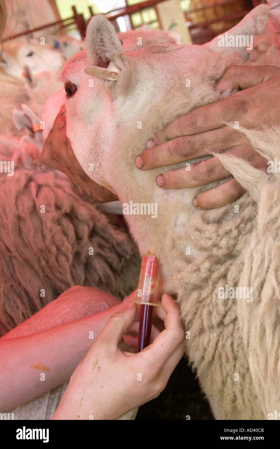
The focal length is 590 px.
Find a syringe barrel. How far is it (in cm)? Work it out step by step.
Pixel: (147, 297)
Endpoints: (140, 350), (150, 254)
Apparent span = √((150 - 140)² + (350 - 254)²) = 97 px
Real span ≈ 12.5 cm
Distance from the camera = focal length × real span / apparent span = 590 × 12.5 / 97 = 76.0 cm
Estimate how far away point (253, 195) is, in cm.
72.9
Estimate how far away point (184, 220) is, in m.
0.770
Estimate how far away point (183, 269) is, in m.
0.755
